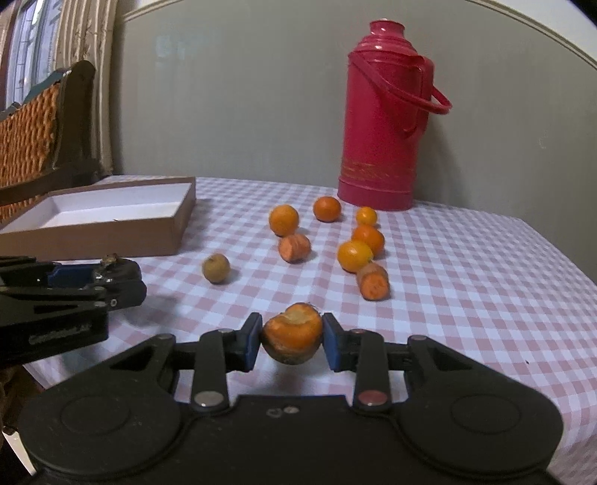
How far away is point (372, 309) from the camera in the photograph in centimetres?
22.9

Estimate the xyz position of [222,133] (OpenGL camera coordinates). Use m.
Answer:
(-0.176, 0.300, -0.643)

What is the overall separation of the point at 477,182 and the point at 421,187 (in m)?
0.147

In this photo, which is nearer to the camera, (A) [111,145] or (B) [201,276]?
(B) [201,276]

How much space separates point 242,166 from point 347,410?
0.678 metres

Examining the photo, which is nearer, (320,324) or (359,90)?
(320,324)

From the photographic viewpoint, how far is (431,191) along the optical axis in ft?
1.909

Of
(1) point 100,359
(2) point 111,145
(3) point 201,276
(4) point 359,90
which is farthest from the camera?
(2) point 111,145

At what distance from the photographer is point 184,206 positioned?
346mm

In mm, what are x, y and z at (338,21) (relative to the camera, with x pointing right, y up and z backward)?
(106, 523, -462)

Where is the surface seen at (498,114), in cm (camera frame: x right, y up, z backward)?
(48.3, 32.3, -45.6)

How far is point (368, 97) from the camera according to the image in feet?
1.339

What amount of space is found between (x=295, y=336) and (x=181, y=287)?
16.1 cm

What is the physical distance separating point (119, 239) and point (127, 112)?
65.7 cm

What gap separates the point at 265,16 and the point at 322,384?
0.731 m

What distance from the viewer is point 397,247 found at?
34.5cm

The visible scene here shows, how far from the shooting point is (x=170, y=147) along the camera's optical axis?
69.0cm

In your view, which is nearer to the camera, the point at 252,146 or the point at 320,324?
the point at 320,324

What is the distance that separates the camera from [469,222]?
0.461m

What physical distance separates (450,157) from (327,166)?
29.4 cm

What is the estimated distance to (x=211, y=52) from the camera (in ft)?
1.809

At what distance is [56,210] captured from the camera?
0.406 m

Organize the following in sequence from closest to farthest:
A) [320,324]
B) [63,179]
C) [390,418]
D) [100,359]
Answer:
[390,418]
[320,324]
[100,359]
[63,179]
